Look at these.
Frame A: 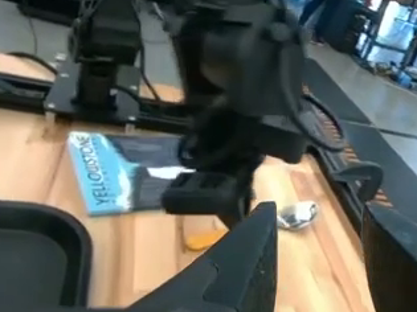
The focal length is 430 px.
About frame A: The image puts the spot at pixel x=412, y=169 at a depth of 2.59 m.
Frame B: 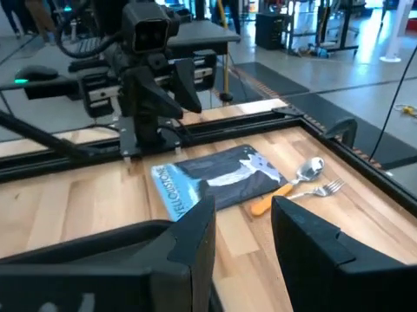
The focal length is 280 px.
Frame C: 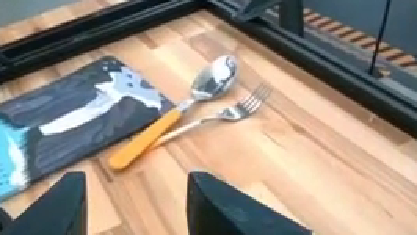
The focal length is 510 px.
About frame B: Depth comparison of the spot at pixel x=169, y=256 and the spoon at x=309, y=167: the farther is the spoon at x=309, y=167.
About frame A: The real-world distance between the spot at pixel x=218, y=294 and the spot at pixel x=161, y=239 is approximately 0.43 m.
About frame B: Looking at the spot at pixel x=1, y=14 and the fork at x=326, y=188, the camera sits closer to the fork at x=326, y=188.
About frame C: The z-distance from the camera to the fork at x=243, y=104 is 0.53 m.
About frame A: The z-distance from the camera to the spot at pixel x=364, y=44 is 4.42 m.
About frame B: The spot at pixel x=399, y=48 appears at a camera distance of 3.96 m.
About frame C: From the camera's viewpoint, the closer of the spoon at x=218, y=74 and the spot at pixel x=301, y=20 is the spoon at x=218, y=74.
